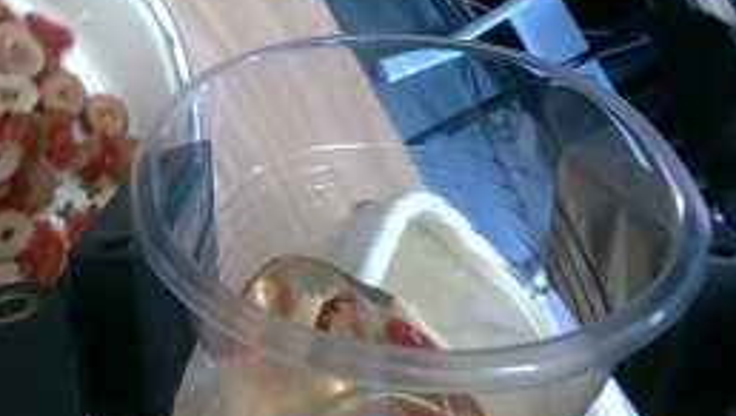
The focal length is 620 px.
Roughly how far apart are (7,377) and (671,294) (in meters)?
0.066

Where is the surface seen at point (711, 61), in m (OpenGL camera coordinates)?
(0.578, 0.249, -1.071)

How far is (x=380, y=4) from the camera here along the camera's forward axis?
5.816 ft

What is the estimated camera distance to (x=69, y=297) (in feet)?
0.225

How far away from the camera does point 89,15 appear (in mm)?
183

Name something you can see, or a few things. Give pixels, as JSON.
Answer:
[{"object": "clear plastic cup", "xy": [432, 235]}]

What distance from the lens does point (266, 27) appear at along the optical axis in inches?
16.44

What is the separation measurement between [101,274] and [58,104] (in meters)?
0.127

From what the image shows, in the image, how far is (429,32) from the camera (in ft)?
6.289

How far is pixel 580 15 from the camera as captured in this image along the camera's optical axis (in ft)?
5.558

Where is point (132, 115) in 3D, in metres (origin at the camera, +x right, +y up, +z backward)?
(-0.074, 0.029, -0.187)

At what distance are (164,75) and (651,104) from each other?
191.2cm

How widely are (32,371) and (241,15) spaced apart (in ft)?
1.249

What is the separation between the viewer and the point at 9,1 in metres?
0.172

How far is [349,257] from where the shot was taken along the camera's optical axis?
146mm
